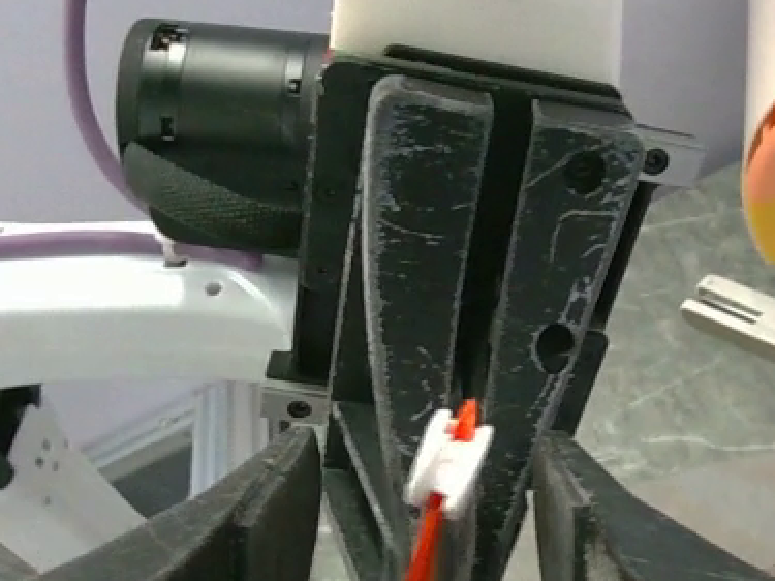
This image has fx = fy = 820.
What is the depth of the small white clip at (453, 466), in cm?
14.1
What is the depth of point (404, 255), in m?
0.147
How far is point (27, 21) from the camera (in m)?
0.553
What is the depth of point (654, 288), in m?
0.694
